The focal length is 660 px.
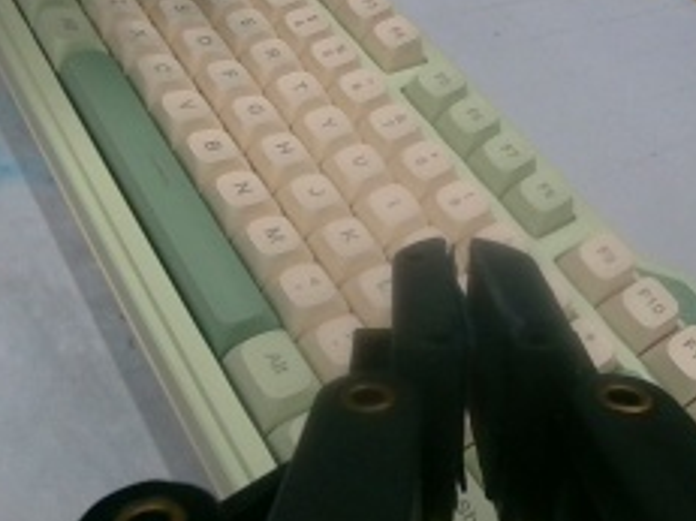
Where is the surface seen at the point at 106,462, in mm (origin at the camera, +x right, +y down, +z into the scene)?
(-60, 51, 168)

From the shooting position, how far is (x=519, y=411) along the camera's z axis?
0.077 metres

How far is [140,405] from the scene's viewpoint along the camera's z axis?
179 mm

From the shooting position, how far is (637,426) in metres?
0.065

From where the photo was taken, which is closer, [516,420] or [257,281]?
[516,420]

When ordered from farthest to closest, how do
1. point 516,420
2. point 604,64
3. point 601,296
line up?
point 604,64 > point 601,296 > point 516,420

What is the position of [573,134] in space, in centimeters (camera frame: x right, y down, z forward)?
(10.3, -5.7, 29.1)

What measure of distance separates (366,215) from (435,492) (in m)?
0.128

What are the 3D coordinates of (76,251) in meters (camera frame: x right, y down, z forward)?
(-0.081, -0.003, 0.205)

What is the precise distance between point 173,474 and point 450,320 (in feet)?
0.362

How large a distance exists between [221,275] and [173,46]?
0.327ft

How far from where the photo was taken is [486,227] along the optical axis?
0.638ft

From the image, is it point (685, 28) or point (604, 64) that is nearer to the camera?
point (604, 64)

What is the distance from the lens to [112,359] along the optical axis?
0.185 m

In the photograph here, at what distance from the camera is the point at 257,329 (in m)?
0.168

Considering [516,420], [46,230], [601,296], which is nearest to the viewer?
[516,420]

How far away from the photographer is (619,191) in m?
0.272

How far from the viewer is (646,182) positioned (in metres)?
0.279

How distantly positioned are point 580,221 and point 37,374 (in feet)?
0.545

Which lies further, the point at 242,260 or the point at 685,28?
the point at 685,28

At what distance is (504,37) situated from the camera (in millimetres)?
329

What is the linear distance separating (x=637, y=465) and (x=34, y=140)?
211 mm

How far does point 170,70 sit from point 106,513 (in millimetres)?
181
